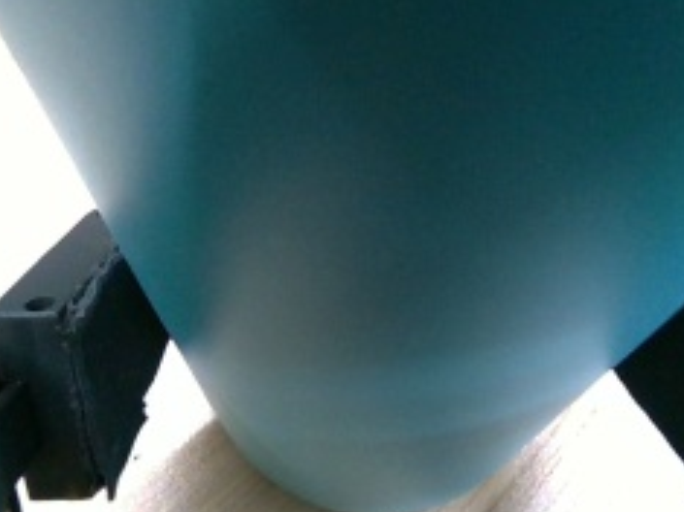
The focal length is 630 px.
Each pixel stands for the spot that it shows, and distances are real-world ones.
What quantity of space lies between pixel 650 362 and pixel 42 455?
82 millimetres

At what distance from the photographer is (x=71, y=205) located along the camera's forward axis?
5.57 inches

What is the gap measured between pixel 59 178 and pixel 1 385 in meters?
0.084

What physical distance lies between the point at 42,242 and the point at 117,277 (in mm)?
64

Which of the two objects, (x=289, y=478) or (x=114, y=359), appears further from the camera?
(x=289, y=478)

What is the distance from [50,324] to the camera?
0.070m

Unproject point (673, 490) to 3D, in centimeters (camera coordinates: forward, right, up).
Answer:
(11.2, 5.9, -4.2)

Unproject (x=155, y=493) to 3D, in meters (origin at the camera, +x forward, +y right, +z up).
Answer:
(0.107, -0.032, -0.040)

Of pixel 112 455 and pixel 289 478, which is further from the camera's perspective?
pixel 289 478

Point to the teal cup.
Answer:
(423, 193)

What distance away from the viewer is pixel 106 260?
82mm

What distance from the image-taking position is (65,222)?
0.139m

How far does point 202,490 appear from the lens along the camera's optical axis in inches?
4.25

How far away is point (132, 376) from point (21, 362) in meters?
0.017

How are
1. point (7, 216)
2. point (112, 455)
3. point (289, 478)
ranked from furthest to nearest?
point (7, 216), point (289, 478), point (112, 455)

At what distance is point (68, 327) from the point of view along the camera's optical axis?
0.071 metres

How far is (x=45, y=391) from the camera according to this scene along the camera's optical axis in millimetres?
73

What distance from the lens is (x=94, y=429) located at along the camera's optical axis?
76 millimetres
